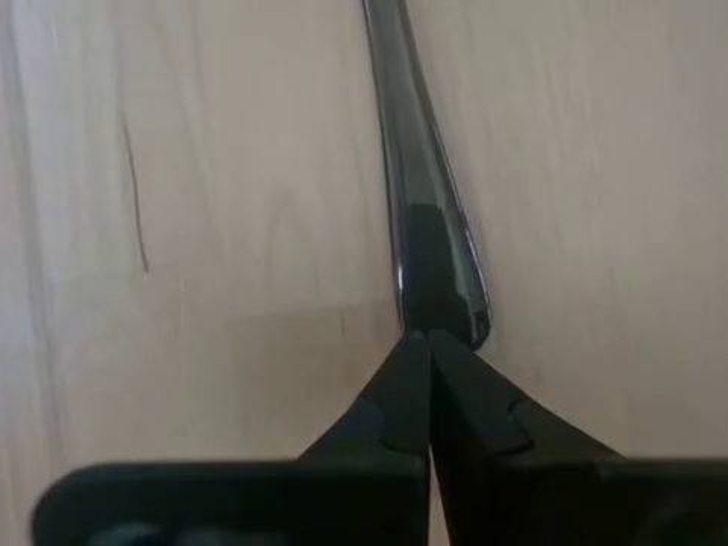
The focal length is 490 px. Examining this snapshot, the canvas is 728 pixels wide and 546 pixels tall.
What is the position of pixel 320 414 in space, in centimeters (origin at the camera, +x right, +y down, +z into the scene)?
(-1.0, 3.5, 12.1)

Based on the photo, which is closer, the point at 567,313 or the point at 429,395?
the point at 429,395

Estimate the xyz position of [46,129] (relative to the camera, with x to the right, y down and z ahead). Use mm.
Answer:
(-82, -37, 128)

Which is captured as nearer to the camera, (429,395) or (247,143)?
(429,395)

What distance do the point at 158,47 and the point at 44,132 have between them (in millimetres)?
37

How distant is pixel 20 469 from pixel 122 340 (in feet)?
0.147

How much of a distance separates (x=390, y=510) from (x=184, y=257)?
10.4cm

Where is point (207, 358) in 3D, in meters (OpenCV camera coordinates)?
(-0.039, 0.021, 0.124)

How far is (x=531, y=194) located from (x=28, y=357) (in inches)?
5.29

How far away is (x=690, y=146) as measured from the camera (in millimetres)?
110

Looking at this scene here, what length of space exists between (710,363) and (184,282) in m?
0.128

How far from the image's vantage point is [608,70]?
0.111 metres

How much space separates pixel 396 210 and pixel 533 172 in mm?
34

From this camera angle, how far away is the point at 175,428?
0.413 feet

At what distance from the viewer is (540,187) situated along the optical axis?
0.114 m

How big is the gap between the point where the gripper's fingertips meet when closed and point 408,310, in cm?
1.1

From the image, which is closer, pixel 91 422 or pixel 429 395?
pixel 429 395

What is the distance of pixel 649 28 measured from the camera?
110 millimetres

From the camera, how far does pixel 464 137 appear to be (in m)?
0.116

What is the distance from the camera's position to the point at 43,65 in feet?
0.420

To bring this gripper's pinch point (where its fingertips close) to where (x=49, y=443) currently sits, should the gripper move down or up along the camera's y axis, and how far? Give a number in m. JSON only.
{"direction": "down", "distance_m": 0.026}

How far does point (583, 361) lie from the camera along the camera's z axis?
11.4 centimetres

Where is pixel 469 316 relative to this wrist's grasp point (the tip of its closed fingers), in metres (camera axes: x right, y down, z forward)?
(0.009, -0.008, 0.002)

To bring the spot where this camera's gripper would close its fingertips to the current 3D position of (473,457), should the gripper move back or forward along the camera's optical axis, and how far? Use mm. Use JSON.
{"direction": "back", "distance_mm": 42}

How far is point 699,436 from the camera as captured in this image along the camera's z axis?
111 millimetres
